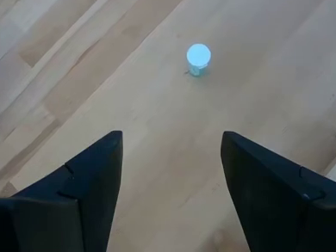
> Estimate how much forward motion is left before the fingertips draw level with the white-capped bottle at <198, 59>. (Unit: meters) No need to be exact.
The white-capped bottle at <198, 59> is 0.21 meters ahead.
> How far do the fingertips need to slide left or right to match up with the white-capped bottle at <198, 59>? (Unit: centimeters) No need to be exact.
Probably 5 centimeters to the right.
